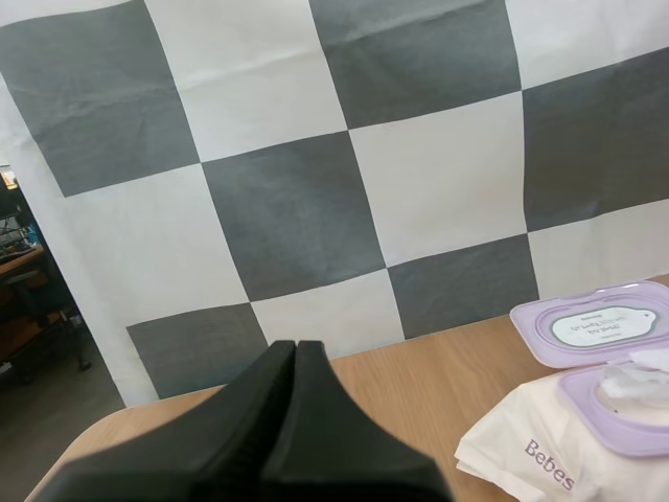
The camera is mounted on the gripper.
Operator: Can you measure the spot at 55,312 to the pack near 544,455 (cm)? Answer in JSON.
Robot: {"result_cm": 305.3}
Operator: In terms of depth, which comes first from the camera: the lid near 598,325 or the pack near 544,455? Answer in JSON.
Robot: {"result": "pack"}
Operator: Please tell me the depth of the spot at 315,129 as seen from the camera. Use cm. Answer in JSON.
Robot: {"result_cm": 38.4}
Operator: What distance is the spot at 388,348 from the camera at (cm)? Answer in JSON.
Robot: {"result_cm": 46.7}
